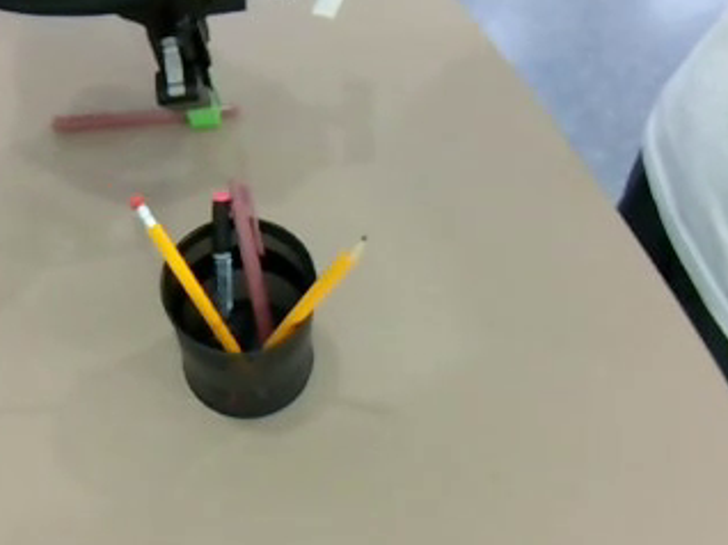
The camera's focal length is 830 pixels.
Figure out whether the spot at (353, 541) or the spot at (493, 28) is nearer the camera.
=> the spot at (353, 541)
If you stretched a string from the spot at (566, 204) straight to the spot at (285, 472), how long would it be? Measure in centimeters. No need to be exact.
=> 28 centimetres
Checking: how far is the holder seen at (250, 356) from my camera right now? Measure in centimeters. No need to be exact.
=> 42 centimetres
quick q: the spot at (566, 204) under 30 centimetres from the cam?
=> no
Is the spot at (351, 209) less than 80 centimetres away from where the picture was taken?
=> yes
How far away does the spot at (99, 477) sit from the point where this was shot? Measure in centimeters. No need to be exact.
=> 47 centimetres
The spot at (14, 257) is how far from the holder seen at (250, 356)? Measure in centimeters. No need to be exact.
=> 22 centimetres
